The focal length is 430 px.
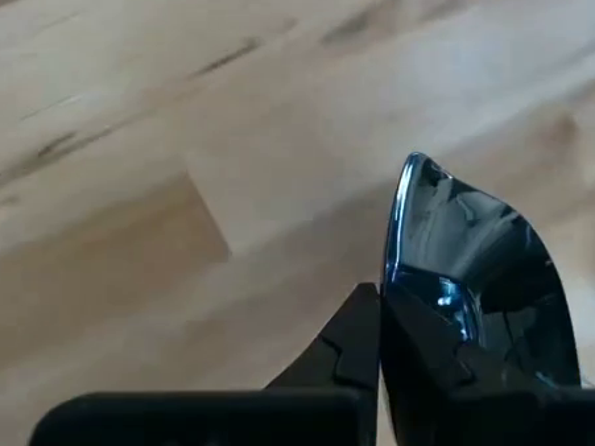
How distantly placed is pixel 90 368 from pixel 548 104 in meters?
0.195

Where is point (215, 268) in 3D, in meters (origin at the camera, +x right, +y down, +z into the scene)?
(-0.027, 0.015, 0.148)

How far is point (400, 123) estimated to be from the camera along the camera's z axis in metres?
0.149

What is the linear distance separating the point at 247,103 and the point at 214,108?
0.010 metres

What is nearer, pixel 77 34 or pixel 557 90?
pixel 77 34

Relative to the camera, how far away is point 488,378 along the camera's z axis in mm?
57

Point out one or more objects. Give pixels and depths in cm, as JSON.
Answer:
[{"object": "rounded black mini plate", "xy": [486, 292], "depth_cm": 12.5}]

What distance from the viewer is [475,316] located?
0.402 feet

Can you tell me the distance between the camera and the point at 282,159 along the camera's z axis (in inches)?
5.61

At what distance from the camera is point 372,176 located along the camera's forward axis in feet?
0.498

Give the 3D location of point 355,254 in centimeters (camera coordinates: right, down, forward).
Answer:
(2.2, 1.2, 16.0)

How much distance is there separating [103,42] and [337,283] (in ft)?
0.350

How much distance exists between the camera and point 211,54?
12.8cm

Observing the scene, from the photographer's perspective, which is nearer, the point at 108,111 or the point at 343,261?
the point at 108,111

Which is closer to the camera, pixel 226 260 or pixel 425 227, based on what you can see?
pixel 425 227

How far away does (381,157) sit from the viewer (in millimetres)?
151

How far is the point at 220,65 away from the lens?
13.0cm

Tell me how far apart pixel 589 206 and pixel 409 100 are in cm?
10.7
